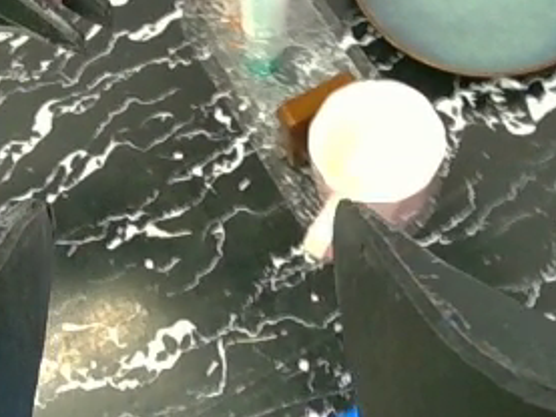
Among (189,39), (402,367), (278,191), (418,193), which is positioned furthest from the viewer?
(189,39)

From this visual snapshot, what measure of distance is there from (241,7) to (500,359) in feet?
1.67

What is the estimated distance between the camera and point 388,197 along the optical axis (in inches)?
19.14

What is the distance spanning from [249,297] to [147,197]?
0.11 meters

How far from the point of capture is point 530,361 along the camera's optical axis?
0.258ft

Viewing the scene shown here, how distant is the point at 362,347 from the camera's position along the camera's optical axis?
5.12 inches

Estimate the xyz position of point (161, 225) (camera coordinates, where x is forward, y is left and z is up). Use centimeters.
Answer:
(61.2, 9.1, -1.3)

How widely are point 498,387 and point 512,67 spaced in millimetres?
576

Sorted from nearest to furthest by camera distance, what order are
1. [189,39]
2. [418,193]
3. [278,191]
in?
[418,193]
[278,191]
[189,39]

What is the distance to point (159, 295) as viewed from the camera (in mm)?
594

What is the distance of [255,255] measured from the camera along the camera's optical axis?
1.968ft

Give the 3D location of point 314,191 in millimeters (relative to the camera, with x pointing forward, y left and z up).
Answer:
(611, -27, 14)

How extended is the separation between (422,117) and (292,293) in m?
0.17

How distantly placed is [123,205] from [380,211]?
0.720ft

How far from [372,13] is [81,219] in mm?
287

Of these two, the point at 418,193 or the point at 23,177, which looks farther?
the point at 23,177

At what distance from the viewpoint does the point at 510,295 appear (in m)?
0.58

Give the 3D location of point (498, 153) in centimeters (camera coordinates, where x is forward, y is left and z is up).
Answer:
(61.7, -16.8, 4.3)

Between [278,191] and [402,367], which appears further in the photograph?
[278,191]

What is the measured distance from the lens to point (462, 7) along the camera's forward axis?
64.9 cm

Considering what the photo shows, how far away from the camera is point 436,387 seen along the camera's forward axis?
0.09 meters

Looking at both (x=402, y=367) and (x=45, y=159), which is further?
(x=45, y=159)

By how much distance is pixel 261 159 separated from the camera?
625 millimetres
